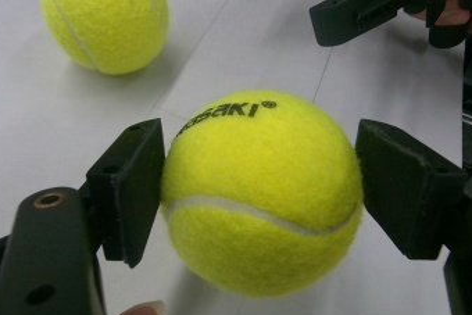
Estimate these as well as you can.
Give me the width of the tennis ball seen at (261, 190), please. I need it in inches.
2.4 in
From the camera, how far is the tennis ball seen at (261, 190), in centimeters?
7.7 cm
